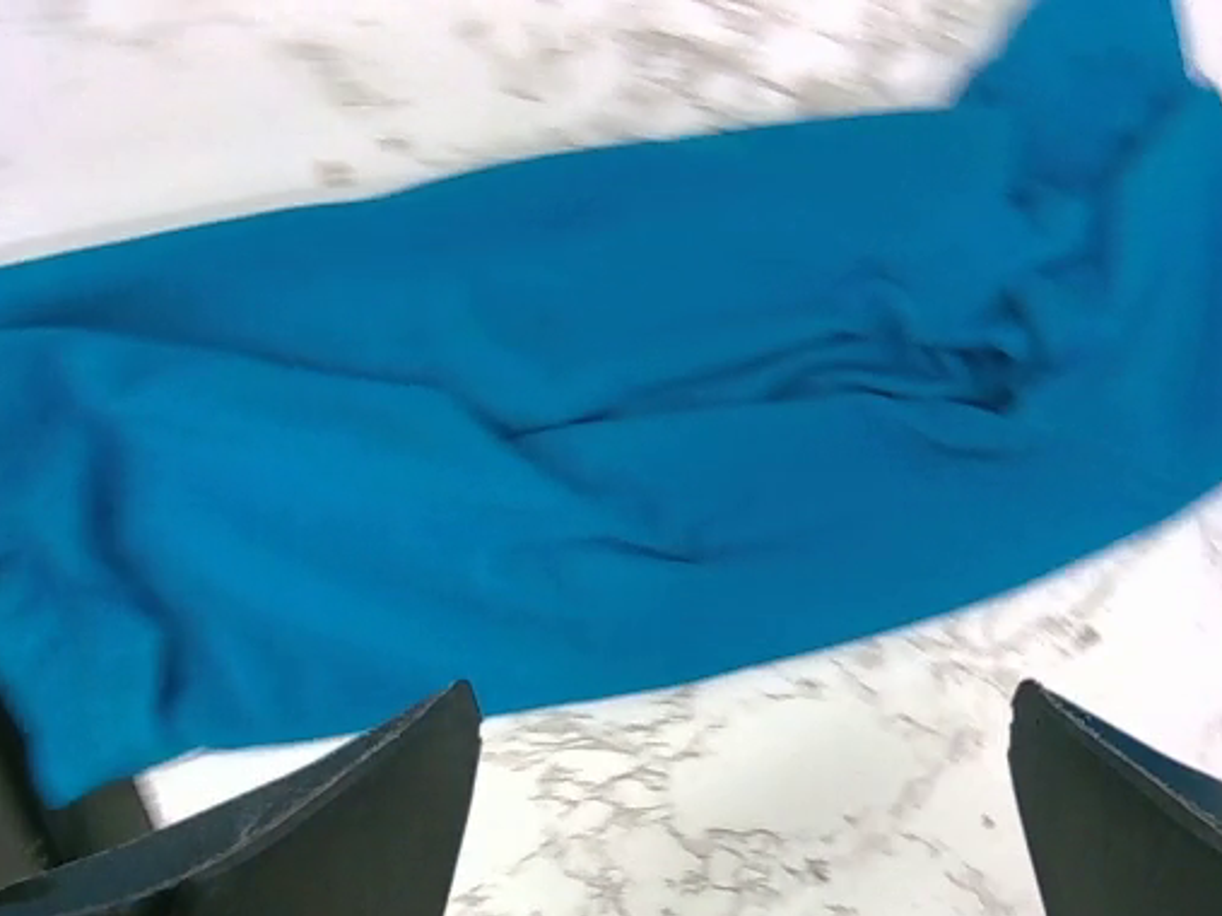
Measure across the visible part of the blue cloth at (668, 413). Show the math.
True size ≈ 21.1 cm
Edge pixels: (600, 150), (733, 666)
Size in pixels = √((733 − 600)² + (666 − 150)²) = 533 px
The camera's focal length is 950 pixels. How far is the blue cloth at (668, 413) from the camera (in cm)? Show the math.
Depth = focal length × true size / size in pixels = 950 × 21.1 / 533 = 37.6 cm
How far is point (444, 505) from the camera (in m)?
0.355
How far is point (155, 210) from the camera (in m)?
0.338
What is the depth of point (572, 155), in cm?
36.3
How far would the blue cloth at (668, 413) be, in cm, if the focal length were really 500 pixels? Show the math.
Depth = focal length × true size / size in pixels = 500 × 21.1 / 533 = 19.8 cm
